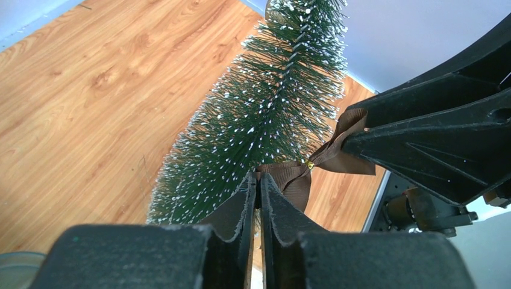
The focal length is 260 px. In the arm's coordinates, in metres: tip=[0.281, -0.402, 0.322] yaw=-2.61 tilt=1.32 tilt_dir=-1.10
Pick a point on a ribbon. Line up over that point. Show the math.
Ribbon: at (292, 179)
Going straight down, the gripper lands at: (216, 232)
Error right in the picture: about 0.022 m
Error up in the picture: about 0.002 m
Picture right, in the arm's axes = (cos(yaw), sin(yaw)) = (cos(-2.61), sin(-2.61)) = (-0.862, -0.507)
Picture up, in the arm's axes = (-sin(yaw), cos(yaw)) = (0.507, -0.862)
Move = error right * picture right + error up * picture up = 0.022 * (-0.862, -0.507) + 0.002 * (0.507, -0.862) = (-0.018, -0.013) m
Goal = tip + move = (0.281, -0.402) + (-0.018, -0.013) = (0.263, -0.415) m
Length of the move = sqrt((-0.018)^2 + (-0.013)^2) = 0.022 m
Lined up already (within 0.02 m)? 0.022 >= 0.02, so no
